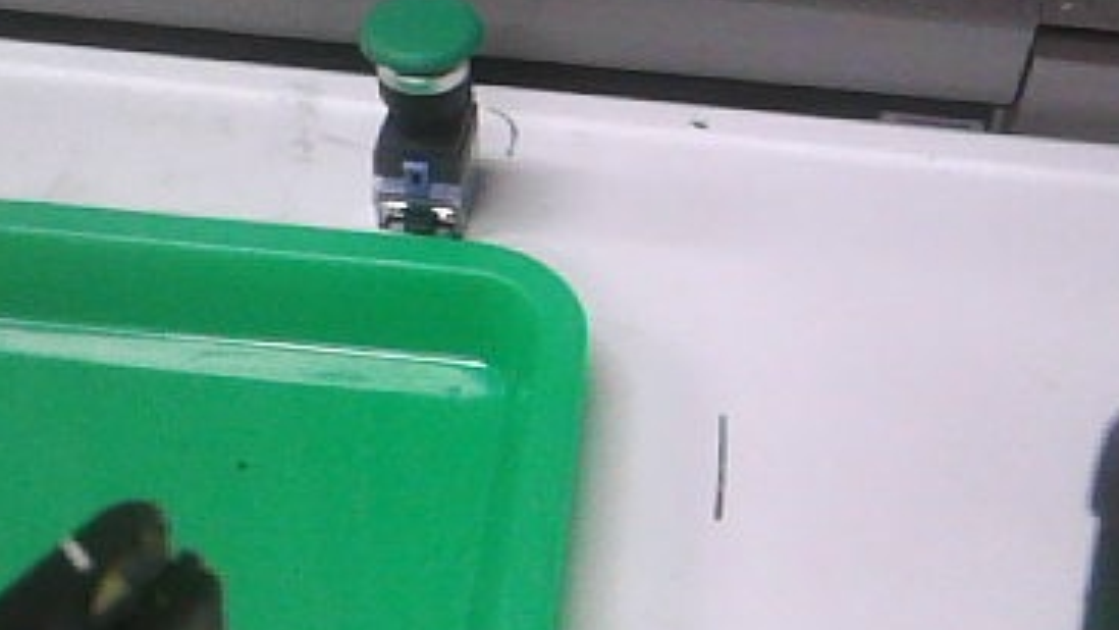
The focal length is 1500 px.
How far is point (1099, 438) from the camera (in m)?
0.456
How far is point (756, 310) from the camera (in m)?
0.488
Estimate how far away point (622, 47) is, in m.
0.561
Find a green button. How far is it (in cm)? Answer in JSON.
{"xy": [426, 32], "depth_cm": 46.8}
